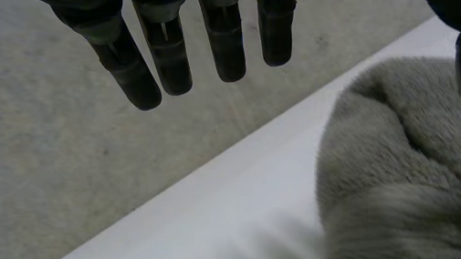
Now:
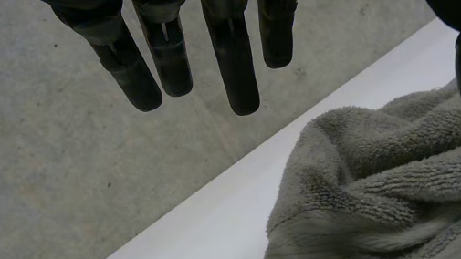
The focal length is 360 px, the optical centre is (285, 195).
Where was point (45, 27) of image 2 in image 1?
out of view
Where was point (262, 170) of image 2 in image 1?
[281, 144]
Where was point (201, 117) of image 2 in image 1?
[211, 83]
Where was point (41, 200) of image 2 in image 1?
[27, 164]
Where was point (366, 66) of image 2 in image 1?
[392, 40]
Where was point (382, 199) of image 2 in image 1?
moved
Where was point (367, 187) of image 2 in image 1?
moved
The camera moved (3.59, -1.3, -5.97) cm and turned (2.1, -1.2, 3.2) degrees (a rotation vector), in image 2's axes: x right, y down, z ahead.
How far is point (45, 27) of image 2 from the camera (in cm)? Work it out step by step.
Same point in image 1: out of view, so can't triangulate
Depth by eye: about 54.1 cm
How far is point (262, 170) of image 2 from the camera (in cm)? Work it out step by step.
Same point in image 1: (281, 144)
Lens distortion: small
Corrected for the turn = (281, 144) rotated by (-2.1, 1.2, -3.2) degrees = (286, 157)
Parallax in x = 286 - 262 = 24 px
Pixels from centre = 286 - 285 = 1 px
Depth = (focal length * move right - pixels from centre * move ahead) / parallax = (360 * 3.59 - 1 * (-5.97)) / 24 = (1292.4 - (-5.97)) / 24 = 1298.37 / 24 = 54.1 cm
